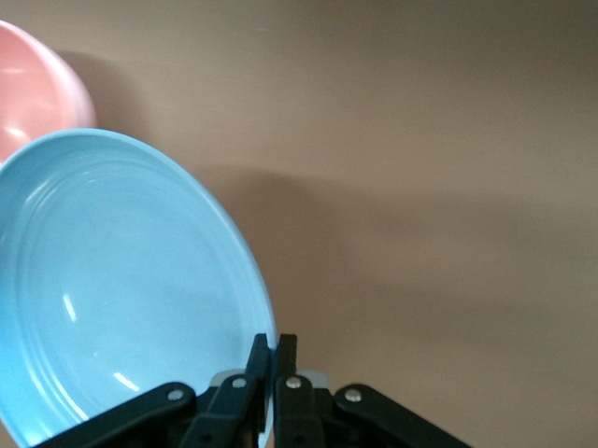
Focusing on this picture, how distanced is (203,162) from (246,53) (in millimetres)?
94

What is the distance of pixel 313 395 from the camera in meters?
0.11

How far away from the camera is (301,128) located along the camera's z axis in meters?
0.29

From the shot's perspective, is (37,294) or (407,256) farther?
(407,256)

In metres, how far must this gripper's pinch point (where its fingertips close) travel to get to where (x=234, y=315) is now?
0.03

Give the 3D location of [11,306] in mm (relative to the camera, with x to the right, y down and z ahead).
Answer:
(-151, 42, 186)

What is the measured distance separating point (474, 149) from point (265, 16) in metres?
0.19

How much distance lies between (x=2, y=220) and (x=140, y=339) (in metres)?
0.09

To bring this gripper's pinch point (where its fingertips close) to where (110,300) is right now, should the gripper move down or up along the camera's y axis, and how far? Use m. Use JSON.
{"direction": "up", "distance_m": 0.022}

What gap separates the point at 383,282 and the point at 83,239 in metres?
0.22

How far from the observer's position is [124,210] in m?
0.17

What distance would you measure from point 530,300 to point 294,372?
25.3 cm

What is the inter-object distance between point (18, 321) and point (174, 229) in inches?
3.94

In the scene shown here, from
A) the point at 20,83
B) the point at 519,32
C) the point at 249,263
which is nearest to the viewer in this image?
the point at 249,263

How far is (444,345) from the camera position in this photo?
0.31 m

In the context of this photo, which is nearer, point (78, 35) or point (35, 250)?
point (35, 250)

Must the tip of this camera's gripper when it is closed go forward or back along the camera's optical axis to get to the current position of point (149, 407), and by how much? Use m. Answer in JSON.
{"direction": "back", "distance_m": 0.061}

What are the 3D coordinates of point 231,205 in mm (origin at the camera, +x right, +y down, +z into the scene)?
(-60, -17, 308)

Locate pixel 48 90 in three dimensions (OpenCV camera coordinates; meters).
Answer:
(-0.208, -0.111, 0.294)

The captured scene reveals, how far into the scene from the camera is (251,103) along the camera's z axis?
0.953ft

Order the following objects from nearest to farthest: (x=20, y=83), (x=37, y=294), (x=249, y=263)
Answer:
(x=249, y=263) → (x=37, y=294) → (x=20, y=83)

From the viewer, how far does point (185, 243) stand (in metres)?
0.17

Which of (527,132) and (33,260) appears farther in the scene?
(527,132)

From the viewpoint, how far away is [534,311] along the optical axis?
0.29 metres

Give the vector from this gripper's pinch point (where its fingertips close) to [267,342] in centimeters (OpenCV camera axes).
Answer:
(-0.3, -1.1, -1.3)

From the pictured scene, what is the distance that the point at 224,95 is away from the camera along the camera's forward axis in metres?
0.29

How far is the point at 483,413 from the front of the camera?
316 mm
